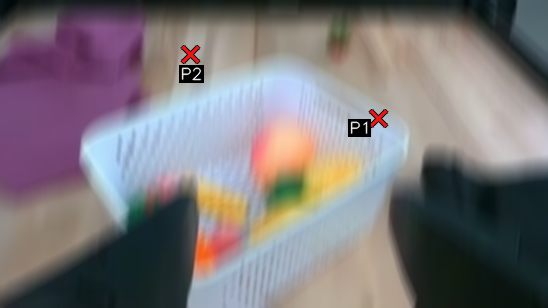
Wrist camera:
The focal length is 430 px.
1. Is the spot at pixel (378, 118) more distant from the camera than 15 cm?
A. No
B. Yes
B. Yes
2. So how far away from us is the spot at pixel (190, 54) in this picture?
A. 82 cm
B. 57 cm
B. 57 cm
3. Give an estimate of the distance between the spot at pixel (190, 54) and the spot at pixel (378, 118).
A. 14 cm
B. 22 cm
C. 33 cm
C. 33 cm
